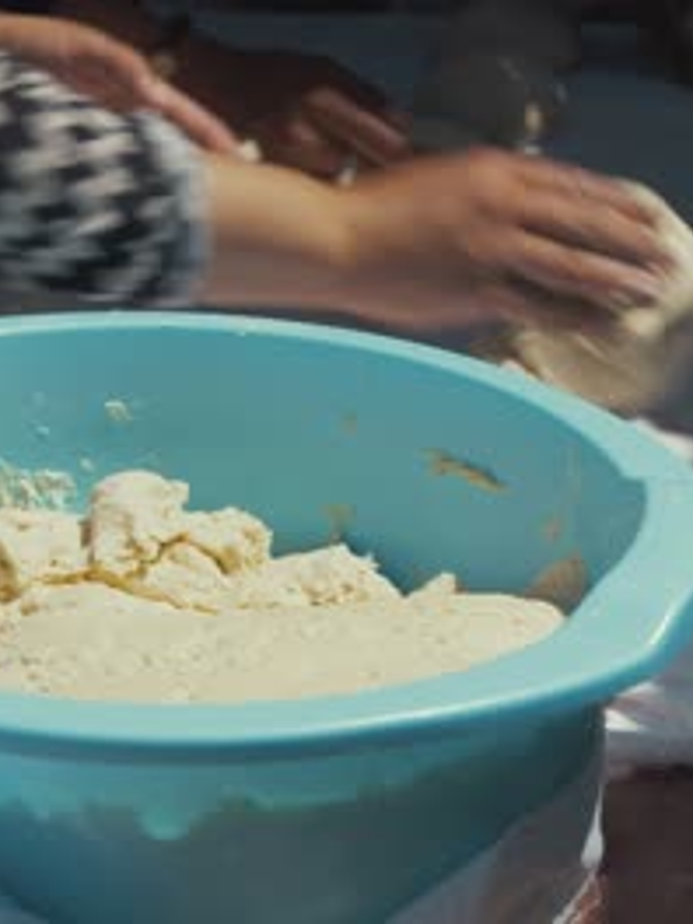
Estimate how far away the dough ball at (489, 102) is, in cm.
188.1
